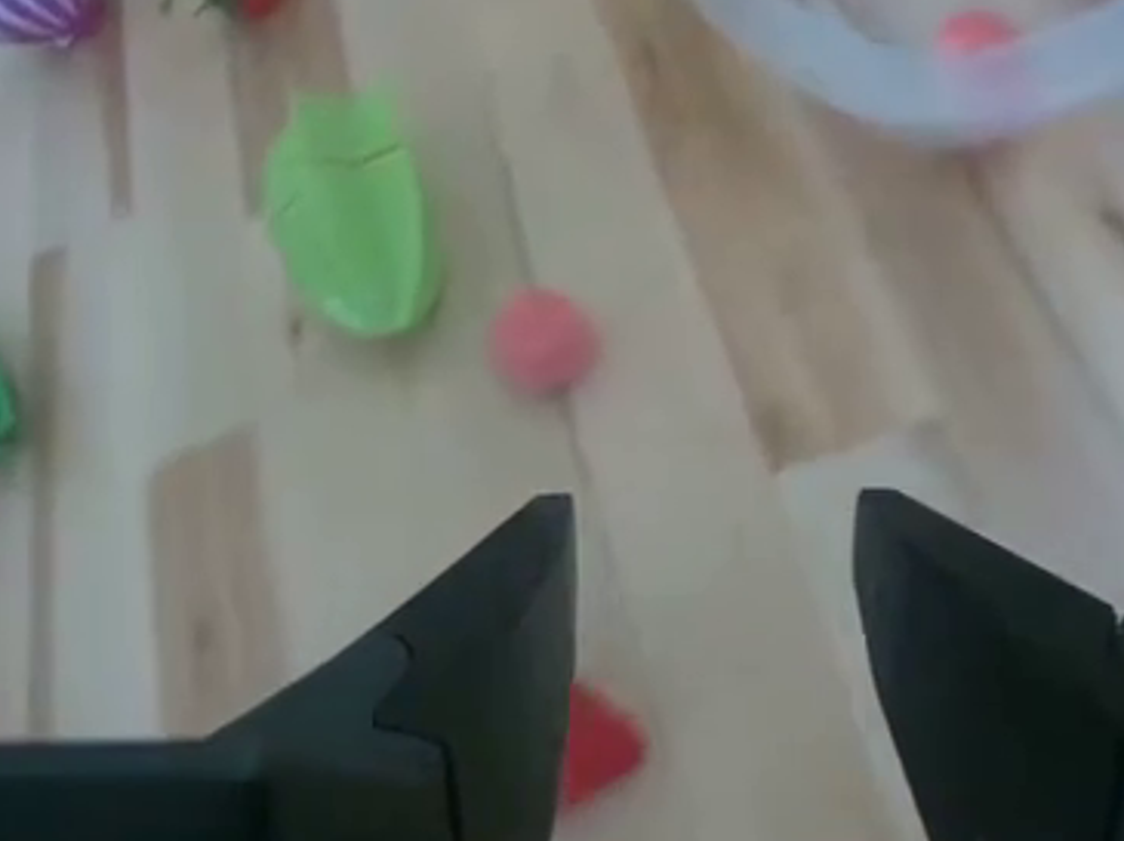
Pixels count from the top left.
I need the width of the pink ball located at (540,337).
27 millimeters
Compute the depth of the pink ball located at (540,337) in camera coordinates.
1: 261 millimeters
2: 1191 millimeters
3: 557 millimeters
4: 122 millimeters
1
